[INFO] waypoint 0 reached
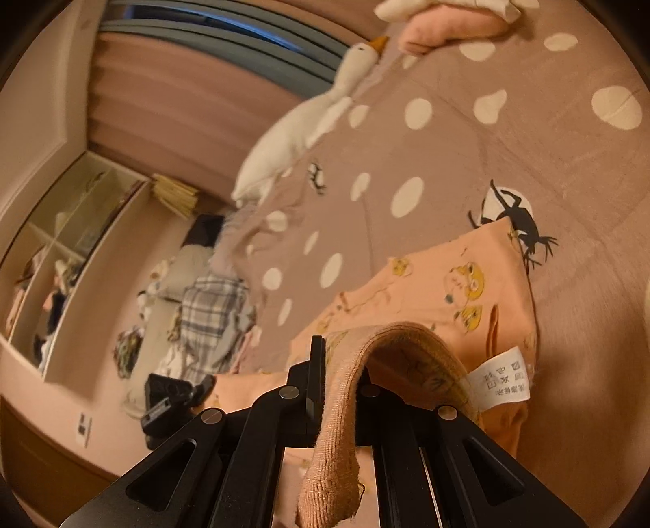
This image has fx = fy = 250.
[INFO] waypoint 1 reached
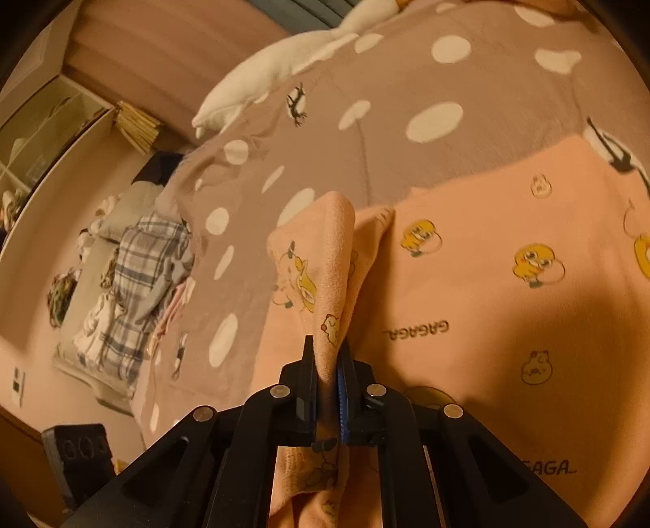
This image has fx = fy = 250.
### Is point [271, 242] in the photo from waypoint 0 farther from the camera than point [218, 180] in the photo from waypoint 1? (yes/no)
yes

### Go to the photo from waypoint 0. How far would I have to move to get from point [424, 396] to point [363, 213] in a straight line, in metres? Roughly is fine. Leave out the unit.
0.37

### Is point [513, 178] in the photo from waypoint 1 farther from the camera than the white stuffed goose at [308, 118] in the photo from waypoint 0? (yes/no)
no

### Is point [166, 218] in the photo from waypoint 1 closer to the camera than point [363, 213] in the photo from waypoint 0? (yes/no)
no

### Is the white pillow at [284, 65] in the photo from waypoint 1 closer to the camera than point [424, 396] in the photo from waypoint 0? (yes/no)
no

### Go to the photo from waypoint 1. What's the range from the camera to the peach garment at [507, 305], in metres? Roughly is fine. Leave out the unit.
0.08

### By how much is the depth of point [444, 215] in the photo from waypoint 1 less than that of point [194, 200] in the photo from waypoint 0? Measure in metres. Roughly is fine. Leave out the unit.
1.39

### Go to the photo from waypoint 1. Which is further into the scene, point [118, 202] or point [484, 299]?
point [118, 202]

